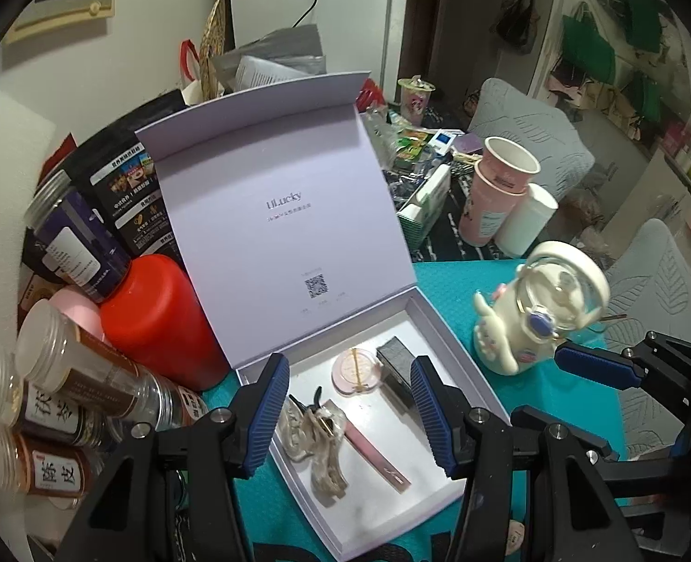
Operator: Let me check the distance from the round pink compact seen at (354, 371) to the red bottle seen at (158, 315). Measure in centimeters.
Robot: 21.0 centimeters.
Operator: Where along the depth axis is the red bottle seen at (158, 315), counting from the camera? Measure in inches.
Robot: 7.7 inches.
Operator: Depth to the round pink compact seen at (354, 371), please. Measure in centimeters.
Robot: 30.5 centimeters.
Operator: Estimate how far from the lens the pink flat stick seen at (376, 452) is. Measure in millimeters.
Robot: 258 millimeters.
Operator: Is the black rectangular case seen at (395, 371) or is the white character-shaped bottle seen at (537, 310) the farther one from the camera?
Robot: The black rectangular case.
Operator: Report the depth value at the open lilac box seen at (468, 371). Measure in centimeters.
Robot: 28.0 centimeters.
